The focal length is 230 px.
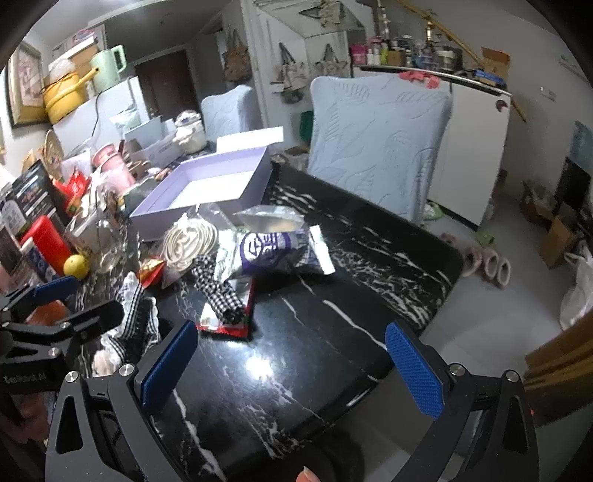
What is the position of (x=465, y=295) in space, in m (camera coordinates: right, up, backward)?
(0.925, -0.225, -0.942)

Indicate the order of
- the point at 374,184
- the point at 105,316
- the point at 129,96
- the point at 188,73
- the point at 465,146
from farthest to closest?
the point at 188,73 → the point at 465,146 → the point at 129,96 → the point at 374,184 → the point at 105,316

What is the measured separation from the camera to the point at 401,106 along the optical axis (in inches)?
17.43

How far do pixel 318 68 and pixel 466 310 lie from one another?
8.210ft

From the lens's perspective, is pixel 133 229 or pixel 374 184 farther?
pixel 374 184

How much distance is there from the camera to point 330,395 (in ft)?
0.527

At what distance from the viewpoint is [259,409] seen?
0.157 m

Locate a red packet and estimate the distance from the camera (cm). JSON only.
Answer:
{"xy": [230, 323], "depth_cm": 20.4}

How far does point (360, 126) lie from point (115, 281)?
2.202 feet

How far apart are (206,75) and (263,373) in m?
3.888

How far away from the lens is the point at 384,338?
19.0cm

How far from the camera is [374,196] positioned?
0.564 meters

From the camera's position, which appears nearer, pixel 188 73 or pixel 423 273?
pixel 423 273

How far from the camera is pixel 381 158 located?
0.524 meters

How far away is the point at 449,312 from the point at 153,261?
1.189m

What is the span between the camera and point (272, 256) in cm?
23.0

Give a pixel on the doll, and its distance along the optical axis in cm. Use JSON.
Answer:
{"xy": [133, 312], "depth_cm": 18.1}

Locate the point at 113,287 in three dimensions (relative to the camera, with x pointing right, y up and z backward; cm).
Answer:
(-28.8, -5.7, -28.4)

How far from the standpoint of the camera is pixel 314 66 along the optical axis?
70.77 inches
